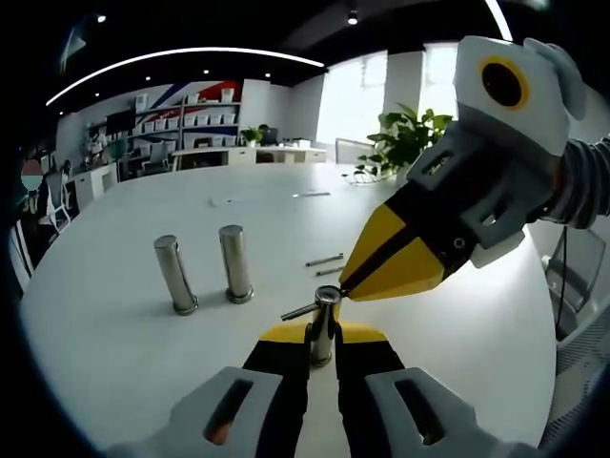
What is the distance between the camera and the short metal pin at pixel 326,320? Give it in inches.

approximately 3.9 in

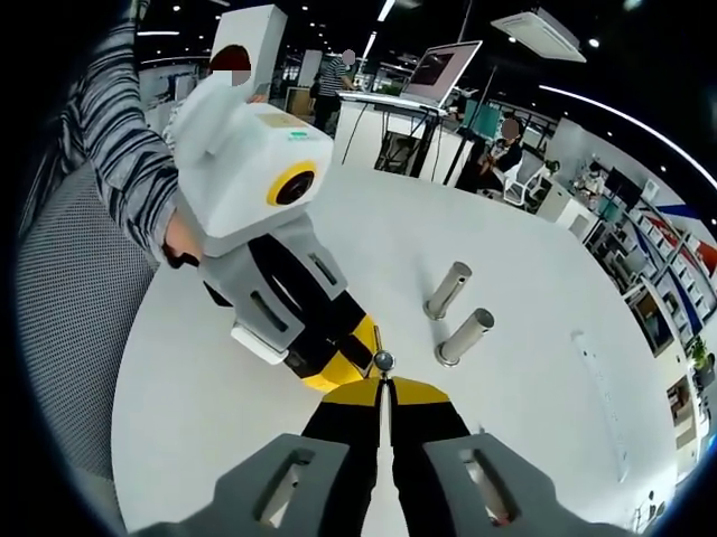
What is the distance between the camera and the surface at 212,209? Give it in inches.

approximately 3.1 in

